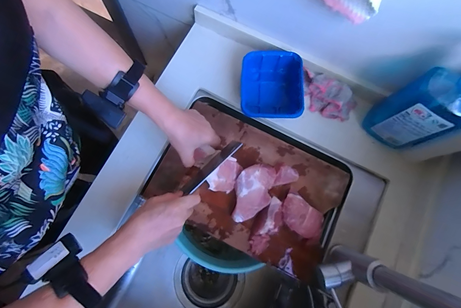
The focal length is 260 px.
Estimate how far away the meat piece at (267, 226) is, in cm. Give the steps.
Edges: (282, 202), (249, 251)
Physical size: about 11.6 cm
Size in pixels = sqrt((282 - 249)^2 + (251 - 202)^2) = 59 px
Distance = focal length * physical size / size in pixels = 260 * 11.6 / 59 = 51.1 cm
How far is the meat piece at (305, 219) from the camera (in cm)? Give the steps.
Edges: (283, 203), (321, 234)
Physical size: about 9.8 cm
Size in pixels = sqrt((321 - 283)^2 + (234 - 203)^2) = 49 px
Distance = focal length * physical size / size in pixels = 260 * 9.8 / 49 = 52.0 cm
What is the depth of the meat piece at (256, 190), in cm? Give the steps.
Edges: (258, 164), (245, 221)
Physical size: about 11.9 cm
Size in pixels = sqrt((258 - 245)^2 + (221 - 164)^2) = 58 px
Distance = focal length * physical size / size in pixels = 260 * 11.9 / 58 = 53.3 cm
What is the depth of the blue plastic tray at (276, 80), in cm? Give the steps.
Edges: (272, 50), (272, 118)
Physical size: about 14.7 cm
Size in pixels = 118 - 50 = 68 px
Distance = focal length * physical size / size in pixels = 260 * 14.7 / 68 = 56.2 cm
